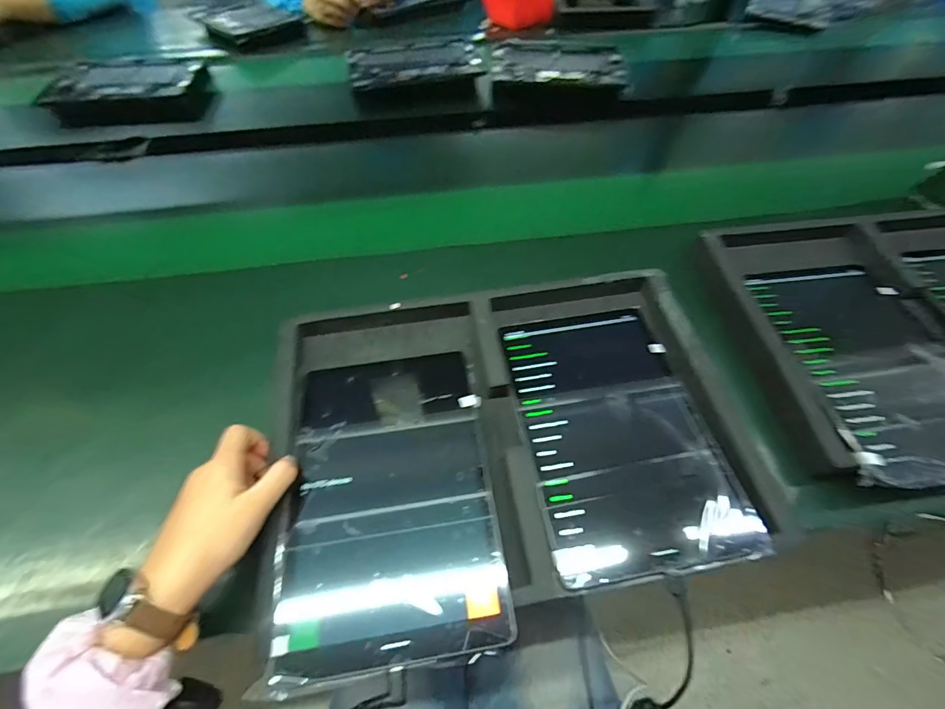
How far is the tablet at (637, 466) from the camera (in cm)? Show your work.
Opposite edges: (608, 312), (673, 574)
Real size ≈ 25.1 cm
Apparent size = √((673 - 608)² + (574 - 312)²) = 270 px
Focal length ≈ 400 px
Depth = focal length × real size / apparent size = 400 × 25.1 / 270 = 37.2 cm
